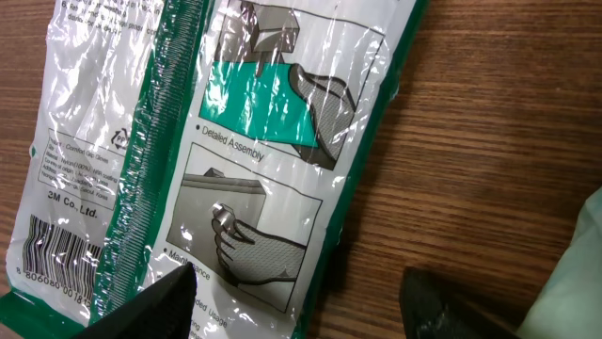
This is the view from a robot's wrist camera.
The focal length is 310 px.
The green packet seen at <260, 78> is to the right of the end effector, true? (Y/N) N
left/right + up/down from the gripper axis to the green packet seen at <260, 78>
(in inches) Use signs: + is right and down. (-0.5, -2.3)
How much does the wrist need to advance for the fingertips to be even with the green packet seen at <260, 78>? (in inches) 0.9
